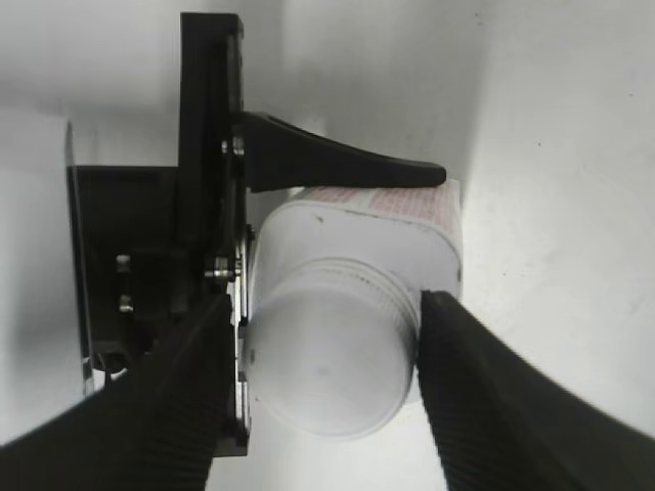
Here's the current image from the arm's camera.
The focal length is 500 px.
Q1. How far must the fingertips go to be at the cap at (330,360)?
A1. The gap from the gripper tips to the cap at (330,360) is around 0.4 inches.

